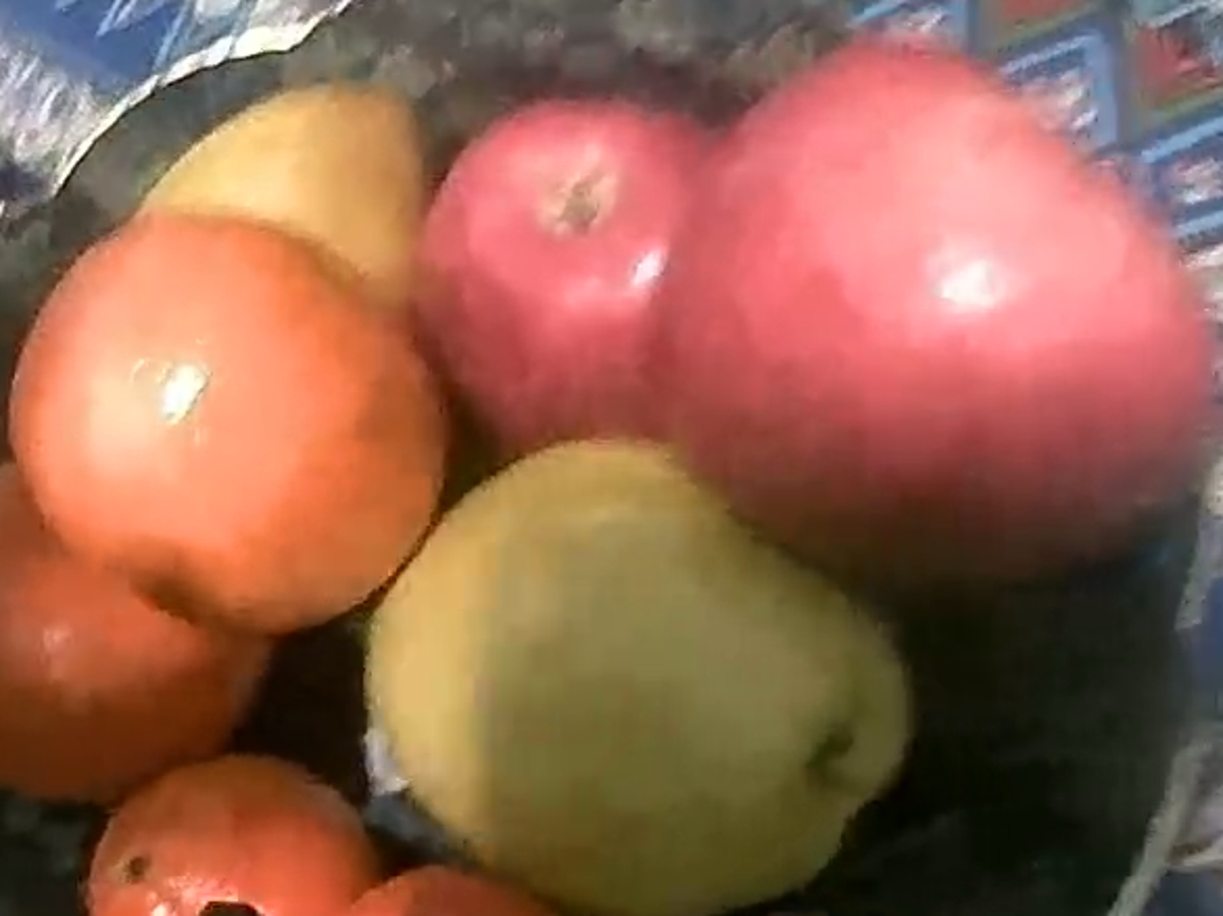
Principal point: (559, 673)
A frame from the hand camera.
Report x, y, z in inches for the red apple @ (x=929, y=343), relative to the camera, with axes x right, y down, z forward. [1.9, -1.2, 5.4]
